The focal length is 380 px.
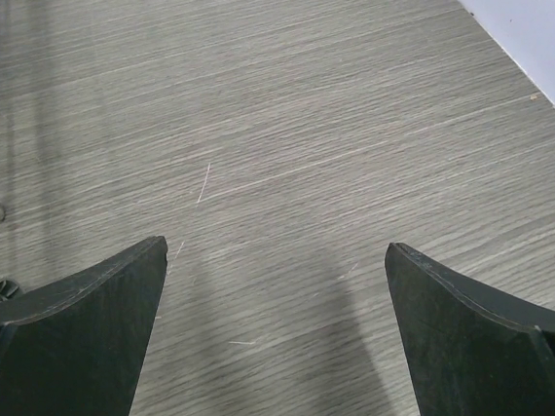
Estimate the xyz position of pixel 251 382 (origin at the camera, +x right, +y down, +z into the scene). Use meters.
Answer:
(-0.012, 0.081, 0.175)

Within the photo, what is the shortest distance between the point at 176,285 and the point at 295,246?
0.215 feet

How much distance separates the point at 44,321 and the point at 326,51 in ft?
0.859

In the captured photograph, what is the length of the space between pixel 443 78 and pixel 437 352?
0.224 metres

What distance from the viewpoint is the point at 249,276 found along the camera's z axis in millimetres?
200

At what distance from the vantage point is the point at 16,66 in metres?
0.277

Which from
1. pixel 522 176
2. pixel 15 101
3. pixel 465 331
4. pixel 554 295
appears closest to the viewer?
pixel 465 331

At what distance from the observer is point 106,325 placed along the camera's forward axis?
10.1 cm

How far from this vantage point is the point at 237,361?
0.590 ft

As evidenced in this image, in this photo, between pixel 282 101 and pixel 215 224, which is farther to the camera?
pixel 282 101

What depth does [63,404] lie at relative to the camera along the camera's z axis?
8.2 centimetres

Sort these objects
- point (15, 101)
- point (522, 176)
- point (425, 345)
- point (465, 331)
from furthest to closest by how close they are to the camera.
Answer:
point (15, 101), point (522, 176), point (425, 345), point (465, 331)

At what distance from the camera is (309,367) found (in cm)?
17.8

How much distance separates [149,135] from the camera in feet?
0.802

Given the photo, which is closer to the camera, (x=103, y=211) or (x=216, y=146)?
(x=103, y=211)

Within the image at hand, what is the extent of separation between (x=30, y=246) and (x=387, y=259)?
0.189 m

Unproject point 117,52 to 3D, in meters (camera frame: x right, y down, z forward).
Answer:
(-0.119, -0.116, 0.283)

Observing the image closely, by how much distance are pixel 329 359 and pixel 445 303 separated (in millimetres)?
98

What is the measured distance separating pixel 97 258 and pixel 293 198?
112 millimetres

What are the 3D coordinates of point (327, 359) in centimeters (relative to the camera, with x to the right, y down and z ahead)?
(2.4, 7.1, 18.0)

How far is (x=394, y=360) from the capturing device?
0.179 metres

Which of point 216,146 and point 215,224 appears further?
point 216,146

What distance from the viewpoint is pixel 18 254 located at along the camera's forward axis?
20.7 centimetres
